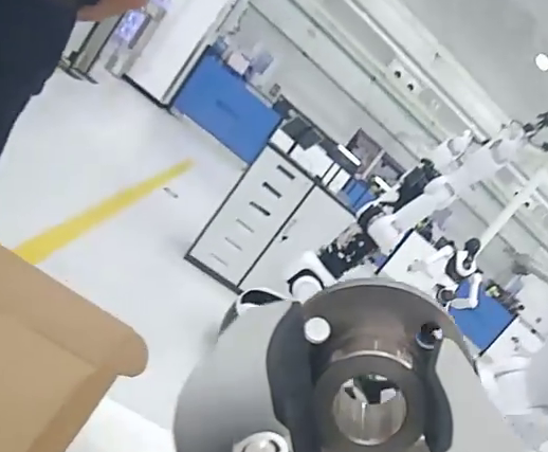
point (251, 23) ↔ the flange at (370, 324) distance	6.68 m
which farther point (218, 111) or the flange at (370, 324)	point (218, 111)
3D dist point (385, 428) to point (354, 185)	4.11 m
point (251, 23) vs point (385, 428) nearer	point (385, 428)
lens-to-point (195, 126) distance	6.51 m
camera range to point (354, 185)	4.17 m
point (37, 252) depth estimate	2.47 m
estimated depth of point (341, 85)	6.36 m
